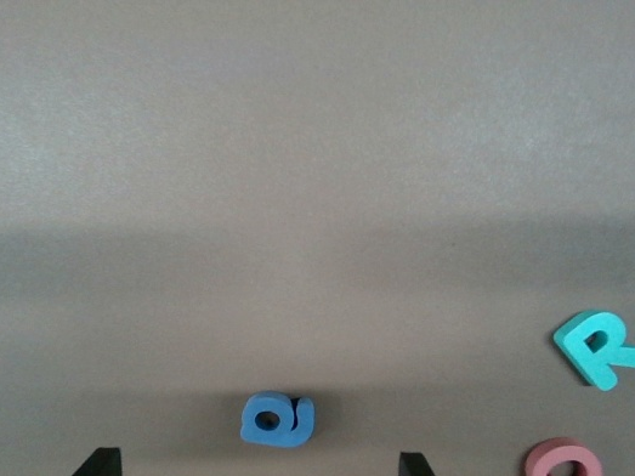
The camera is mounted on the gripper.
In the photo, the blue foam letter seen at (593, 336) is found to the right of the gripper.
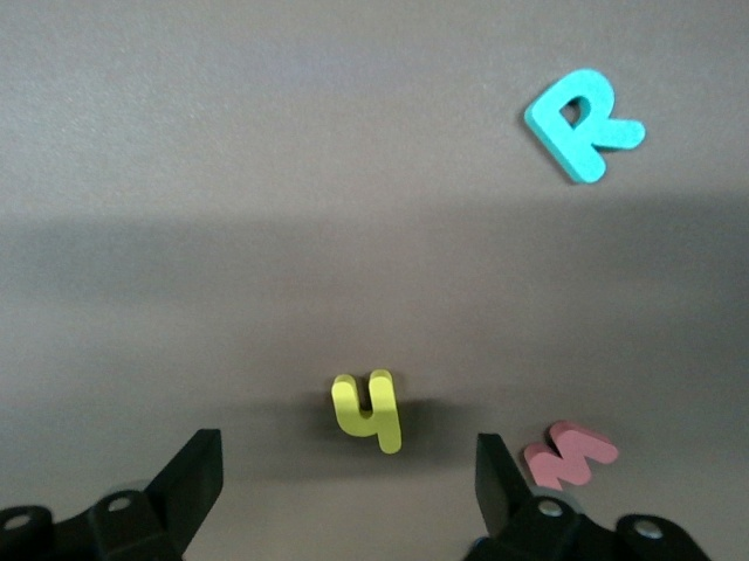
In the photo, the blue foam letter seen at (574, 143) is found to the right of the gripper.
